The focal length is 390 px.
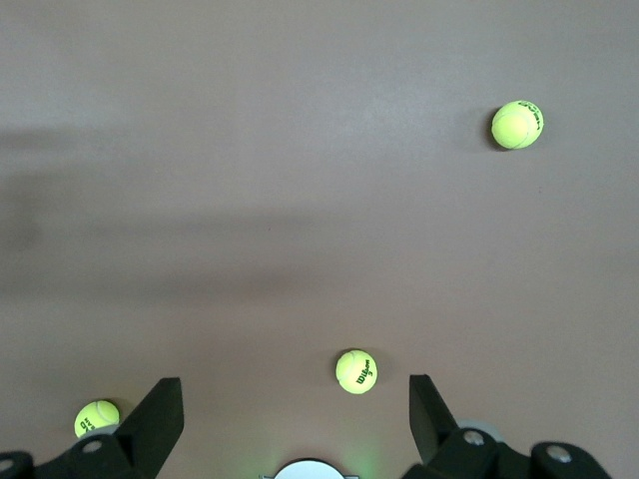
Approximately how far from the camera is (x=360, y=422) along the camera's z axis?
2.284ft

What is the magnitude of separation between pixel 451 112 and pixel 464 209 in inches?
5.90

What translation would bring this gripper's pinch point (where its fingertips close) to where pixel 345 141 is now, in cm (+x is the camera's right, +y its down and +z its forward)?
(4.8, -21.2, 42.7)

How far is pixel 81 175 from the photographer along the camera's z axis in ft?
1.998

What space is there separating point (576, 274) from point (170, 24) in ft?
2.441

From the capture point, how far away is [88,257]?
0.638 m

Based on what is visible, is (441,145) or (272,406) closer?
(441,145)

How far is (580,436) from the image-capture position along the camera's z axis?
0.695 meters

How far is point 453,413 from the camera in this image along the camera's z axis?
68.9cm

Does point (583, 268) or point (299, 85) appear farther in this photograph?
point (583, 268)

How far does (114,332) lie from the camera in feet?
2.186

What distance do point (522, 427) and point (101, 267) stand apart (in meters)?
0.791

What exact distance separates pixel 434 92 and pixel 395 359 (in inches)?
17.31

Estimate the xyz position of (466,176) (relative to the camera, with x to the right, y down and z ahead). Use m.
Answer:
(0.225, -0.101, 0.598)

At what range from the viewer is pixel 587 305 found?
2.102 ft

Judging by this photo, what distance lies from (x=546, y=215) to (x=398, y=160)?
253mm

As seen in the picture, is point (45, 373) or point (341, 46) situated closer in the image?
point (341, 46)

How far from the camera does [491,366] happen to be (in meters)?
0.668

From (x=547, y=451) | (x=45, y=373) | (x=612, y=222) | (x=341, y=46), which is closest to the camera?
(x=547, y=451)

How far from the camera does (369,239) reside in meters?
0.623

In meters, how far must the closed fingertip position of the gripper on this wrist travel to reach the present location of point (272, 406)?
0.585

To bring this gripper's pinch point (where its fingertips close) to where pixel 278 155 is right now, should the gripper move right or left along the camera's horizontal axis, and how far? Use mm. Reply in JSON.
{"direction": "left", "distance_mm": 57}

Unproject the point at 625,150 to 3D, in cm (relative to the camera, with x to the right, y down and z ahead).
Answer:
(46.5, -13.9, 58.5)

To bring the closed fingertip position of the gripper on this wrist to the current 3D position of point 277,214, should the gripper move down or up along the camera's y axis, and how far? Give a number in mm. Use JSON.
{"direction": "up", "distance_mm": 103}

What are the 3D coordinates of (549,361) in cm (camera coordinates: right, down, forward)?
(39.5, 20.9, 66.4)

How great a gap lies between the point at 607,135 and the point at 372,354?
1.655 ft

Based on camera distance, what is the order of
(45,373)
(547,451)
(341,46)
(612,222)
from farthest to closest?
(45,373)
(612,222)
(341,46)
(547,451)
